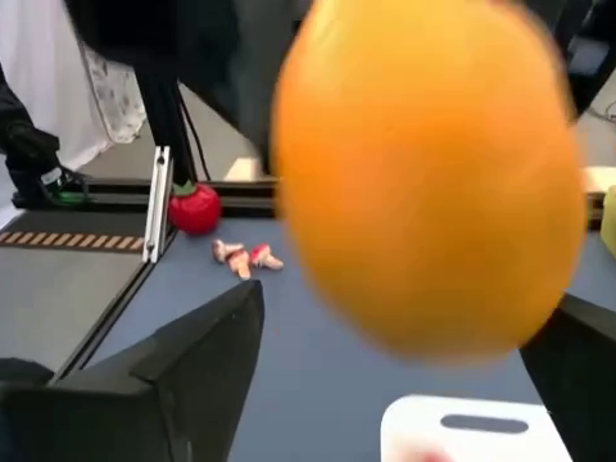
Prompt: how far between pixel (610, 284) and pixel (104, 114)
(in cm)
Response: 264.3 cm

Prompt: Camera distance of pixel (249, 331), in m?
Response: 0.095 m

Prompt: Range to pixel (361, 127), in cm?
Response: 6.4 cm

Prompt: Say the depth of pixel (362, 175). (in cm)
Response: 6.5 cm

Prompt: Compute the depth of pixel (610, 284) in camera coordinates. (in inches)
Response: 17.7 in

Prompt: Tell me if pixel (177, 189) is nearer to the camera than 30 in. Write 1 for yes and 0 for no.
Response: 1

